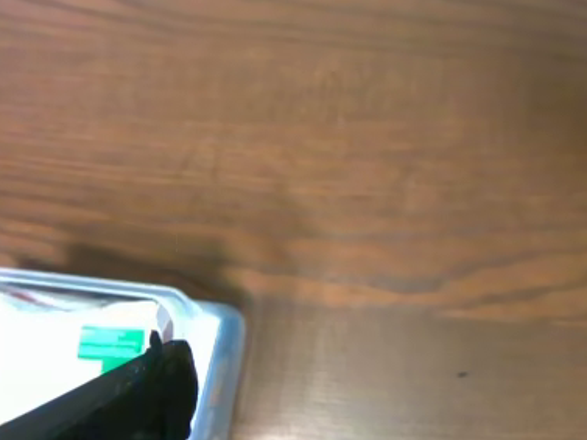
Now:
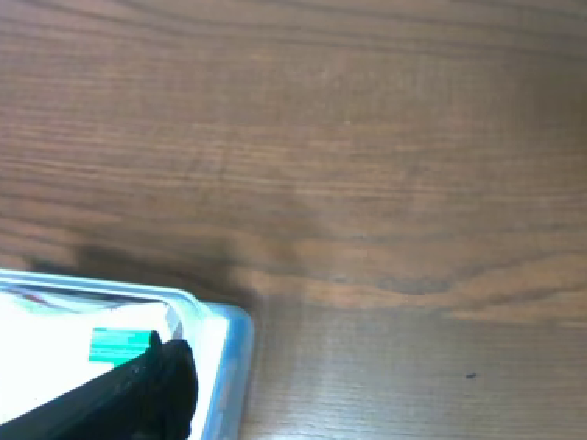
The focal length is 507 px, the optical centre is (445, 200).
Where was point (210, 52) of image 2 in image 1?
[203, 49]
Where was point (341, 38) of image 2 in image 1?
[335, 36]
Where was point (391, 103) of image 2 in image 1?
[384, 102]
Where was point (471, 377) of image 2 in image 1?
[461, 376]
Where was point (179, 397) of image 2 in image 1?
on the gripper
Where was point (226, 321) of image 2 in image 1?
[217, 319]
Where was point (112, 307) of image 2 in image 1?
[102, 305]
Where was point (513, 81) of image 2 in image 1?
[506, 81]
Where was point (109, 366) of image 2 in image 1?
[101, 364]
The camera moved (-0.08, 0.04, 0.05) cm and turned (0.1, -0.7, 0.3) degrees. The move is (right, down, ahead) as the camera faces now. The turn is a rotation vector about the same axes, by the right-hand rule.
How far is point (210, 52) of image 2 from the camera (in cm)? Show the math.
Same point in image 1: (203, 49)
Lens distortion: small
With the camera's turn undone = (203, 49) rotated by (-0.1, 0.7, -0.3) degrees = (210, 52)
Parallax in x = 210 - 210 = 0 px, too small to triangulate
Depth ≈ 38.6 cm
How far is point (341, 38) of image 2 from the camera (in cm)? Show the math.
Same point in image 1: (335, 36)
Lens distortion: small
With the camera's turn undone = (335, 36) rotated by (-0.1, 0.7, -0.3) degrees = (341, 38)
Parallax in x = 341 - 341 = 0 px, too small to triangulate
Depth ≈ 38.3 cm
